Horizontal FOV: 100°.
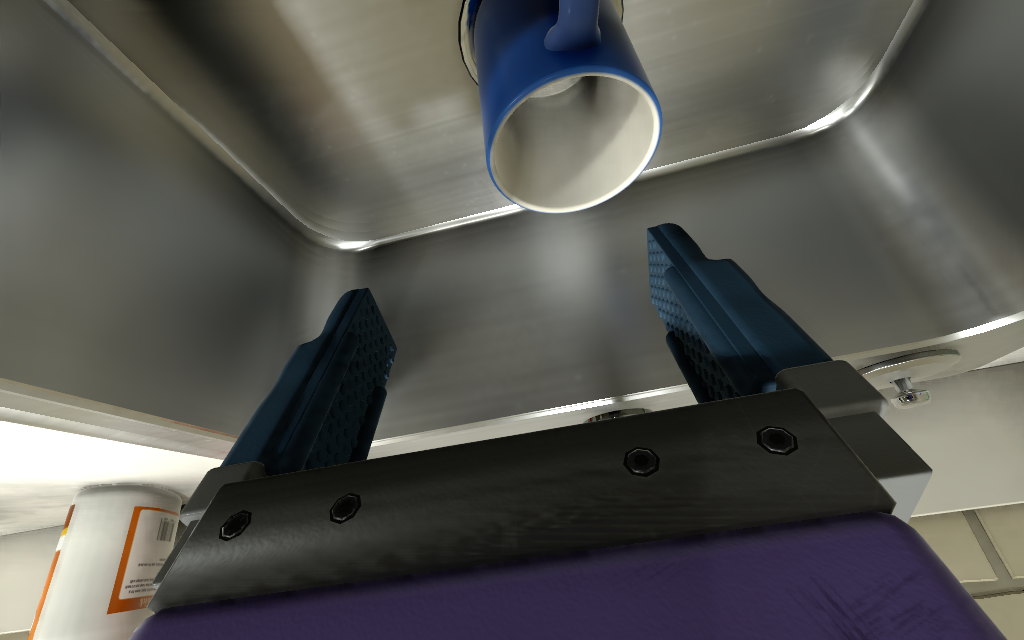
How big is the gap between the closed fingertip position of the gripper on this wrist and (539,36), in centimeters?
10.8

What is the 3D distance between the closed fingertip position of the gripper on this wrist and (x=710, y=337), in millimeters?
75

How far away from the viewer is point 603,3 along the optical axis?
193 mm

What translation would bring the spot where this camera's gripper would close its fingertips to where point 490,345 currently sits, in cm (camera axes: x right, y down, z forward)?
(-1.6, 2.9, 17.1)

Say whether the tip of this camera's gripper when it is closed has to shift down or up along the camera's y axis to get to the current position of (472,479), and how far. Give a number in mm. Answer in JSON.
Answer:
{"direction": "down", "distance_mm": 33}

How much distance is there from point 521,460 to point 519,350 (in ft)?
0.832

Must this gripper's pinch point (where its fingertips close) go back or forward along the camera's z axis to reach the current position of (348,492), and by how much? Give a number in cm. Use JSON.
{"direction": "back", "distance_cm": 8.7}

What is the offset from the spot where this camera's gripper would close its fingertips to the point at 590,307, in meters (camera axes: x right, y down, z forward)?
(0.057, 0.000, 0.164)

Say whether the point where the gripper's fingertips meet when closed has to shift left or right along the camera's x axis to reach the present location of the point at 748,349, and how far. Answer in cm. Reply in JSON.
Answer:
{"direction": "right", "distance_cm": 4.7}

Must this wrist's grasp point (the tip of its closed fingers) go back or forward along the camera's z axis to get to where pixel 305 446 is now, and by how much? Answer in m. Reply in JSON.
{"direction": "back", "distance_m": 0.059}

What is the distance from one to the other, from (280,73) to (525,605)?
0.290m

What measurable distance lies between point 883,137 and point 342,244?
411 mm

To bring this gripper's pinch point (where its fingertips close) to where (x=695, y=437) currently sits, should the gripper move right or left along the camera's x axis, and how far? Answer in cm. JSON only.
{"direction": "right", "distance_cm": 2.6}

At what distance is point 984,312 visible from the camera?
250 millimetres

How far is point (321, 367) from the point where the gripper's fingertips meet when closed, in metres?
0.067

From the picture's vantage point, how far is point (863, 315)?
275 mm

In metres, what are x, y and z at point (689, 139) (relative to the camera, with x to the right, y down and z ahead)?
(0.131, -0.133, 0.320)

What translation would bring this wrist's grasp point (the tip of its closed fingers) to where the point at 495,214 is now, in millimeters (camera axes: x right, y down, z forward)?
(-14, -79, 211)

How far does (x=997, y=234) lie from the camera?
24.4 centimetres

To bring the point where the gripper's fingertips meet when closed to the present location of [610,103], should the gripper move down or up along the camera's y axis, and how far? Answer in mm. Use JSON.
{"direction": "up", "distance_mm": 108}
